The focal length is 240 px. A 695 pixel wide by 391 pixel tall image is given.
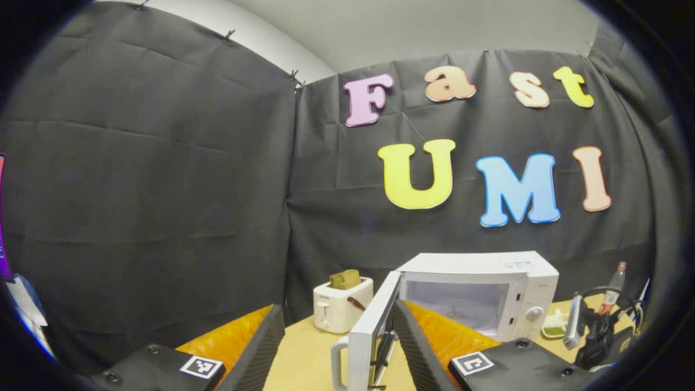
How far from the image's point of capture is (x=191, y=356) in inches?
2.30

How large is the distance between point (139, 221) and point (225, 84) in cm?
82.2

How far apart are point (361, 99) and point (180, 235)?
1163 millimetres

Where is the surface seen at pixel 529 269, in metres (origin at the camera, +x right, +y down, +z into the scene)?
(0.448, 0.199, 0.419)

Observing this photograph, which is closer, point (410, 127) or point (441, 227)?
point (441, 227)

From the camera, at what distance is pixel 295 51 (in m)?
2.198

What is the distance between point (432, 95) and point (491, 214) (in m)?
0.702

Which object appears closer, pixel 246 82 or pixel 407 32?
pixel 246 82

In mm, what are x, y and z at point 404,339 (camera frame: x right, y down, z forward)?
(35, 96, 112)

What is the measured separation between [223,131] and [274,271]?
30.72 inches

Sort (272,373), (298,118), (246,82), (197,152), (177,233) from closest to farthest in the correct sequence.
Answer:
(272,373), (177,233), (197,152), (246,82), (298,118)

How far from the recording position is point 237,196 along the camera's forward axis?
93.7cm

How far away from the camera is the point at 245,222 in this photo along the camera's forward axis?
0.948 metres

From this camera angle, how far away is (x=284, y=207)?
115.9 cm

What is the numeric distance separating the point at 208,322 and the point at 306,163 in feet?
3.317

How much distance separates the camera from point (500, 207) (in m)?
0.805

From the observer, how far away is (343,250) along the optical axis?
3.510ft

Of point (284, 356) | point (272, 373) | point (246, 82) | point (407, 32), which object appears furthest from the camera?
point (407, 32)

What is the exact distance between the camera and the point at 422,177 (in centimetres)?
98.1

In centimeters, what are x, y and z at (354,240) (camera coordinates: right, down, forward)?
(3.5, 23.2, 105.5)

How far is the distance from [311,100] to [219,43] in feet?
2.376

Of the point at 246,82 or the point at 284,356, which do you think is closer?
the point at 284,356

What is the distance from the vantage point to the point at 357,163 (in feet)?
3.706
